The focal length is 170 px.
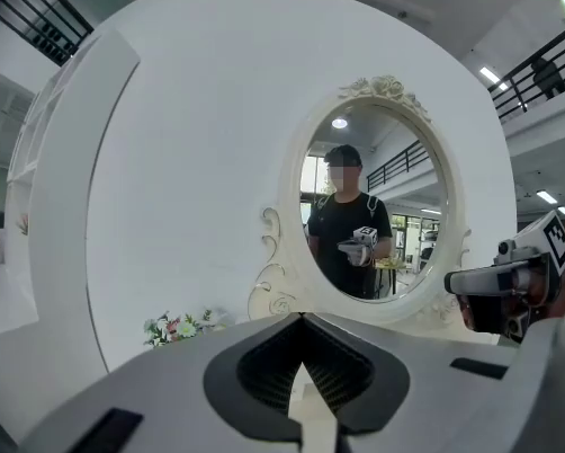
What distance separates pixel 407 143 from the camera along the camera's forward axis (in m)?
0.400

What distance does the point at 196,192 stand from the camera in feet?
1.412

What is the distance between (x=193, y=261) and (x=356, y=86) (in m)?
0.659

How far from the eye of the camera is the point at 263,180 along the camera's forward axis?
407 mm

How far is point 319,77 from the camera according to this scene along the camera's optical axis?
402mm

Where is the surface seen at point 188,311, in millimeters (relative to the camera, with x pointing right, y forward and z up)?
(-268, 424, -234)

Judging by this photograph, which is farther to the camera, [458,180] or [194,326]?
[458,180]

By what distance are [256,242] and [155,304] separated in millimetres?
384

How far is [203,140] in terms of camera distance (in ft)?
1.427

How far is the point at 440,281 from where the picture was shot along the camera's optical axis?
34.9cm

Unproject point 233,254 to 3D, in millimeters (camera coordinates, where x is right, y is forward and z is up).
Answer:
(-121, 412, -67)

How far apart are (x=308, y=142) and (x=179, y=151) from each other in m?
0.370

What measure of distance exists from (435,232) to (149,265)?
85.2cm

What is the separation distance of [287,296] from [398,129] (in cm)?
56.9

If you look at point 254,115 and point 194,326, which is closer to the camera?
point 194,326

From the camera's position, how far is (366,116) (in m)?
0.402

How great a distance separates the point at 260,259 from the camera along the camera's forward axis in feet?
1.314

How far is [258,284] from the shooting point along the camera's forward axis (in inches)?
15.33

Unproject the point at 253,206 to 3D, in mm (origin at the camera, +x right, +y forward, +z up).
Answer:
(-69, 408, 47)

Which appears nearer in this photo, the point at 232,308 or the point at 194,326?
the point at 194,326

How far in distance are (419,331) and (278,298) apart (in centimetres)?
42.4
